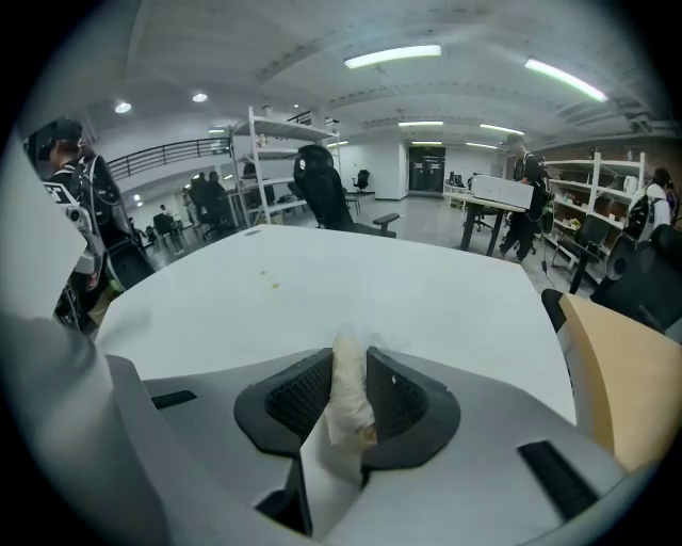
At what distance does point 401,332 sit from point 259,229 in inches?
22.01

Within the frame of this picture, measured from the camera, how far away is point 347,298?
0.608 feet

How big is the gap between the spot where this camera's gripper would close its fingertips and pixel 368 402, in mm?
46

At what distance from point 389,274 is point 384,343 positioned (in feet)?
0.364

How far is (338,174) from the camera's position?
2.406ft

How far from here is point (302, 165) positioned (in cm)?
82.6

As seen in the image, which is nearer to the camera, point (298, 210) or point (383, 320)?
point (383, 320)

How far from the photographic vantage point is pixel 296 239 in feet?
1.256

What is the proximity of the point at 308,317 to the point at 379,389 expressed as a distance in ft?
0.333

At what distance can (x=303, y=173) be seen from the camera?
0.835 meters

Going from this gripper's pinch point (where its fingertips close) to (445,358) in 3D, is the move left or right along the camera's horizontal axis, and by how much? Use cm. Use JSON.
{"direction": "right", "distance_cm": 8.6}

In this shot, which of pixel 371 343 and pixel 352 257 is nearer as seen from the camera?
pixel 371 343

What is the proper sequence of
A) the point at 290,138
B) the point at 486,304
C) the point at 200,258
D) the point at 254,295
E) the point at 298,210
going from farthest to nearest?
1. the point at 298,210
2. the point at 290,138
3. the point at 200,258
4. the point at 254,295
5. the point at 486,304

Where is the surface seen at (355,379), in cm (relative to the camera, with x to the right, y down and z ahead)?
(0.5, 7.4, 9.9)

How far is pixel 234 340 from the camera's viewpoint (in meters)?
0.137

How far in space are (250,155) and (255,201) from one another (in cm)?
99.7

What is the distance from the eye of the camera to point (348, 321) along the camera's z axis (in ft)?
0.510

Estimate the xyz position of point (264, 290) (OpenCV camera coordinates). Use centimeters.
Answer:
(-11.6, 2.7, 20.9)

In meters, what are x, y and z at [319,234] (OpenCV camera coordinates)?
(-0.074, -0.096, 0.402)

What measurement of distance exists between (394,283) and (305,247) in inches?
8.14

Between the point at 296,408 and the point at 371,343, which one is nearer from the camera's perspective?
the point at 296,408

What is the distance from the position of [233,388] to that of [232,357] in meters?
0.029

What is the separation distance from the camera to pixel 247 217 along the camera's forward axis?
2199 millimetres

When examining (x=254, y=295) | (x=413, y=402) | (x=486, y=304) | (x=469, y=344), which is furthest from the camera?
(x=254, y=295)

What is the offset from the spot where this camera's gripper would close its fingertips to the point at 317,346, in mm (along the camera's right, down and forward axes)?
(-20, 12, 26)

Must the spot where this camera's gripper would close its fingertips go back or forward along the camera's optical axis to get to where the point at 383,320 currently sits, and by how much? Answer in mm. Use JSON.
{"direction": "forward", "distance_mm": 47}

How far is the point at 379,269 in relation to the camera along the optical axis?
0.775 ft
